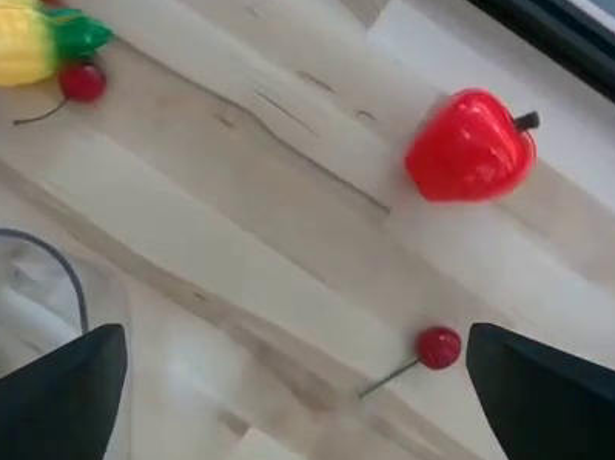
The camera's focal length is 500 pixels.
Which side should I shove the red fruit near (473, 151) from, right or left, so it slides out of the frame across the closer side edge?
Left.
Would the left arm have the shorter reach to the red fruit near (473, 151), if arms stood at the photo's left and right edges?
No.
